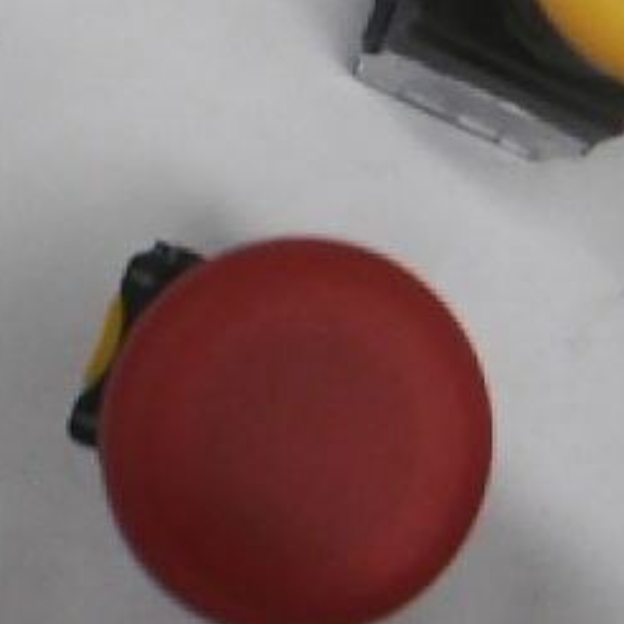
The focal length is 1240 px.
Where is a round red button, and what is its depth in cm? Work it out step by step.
Location: (298, 419)
Edge pixels: (157, 578), (435, 300)
Apparent size = √((435 - 157)² + (578 - 300)²) = 393 px
Actual size ≈ 3.8 cm
Depth = focal length · actual size / apparent size = 1240 · 3.8 / 393 = 12.0 cm
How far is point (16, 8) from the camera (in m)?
0.18
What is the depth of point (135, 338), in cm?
11.7
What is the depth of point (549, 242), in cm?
19.8
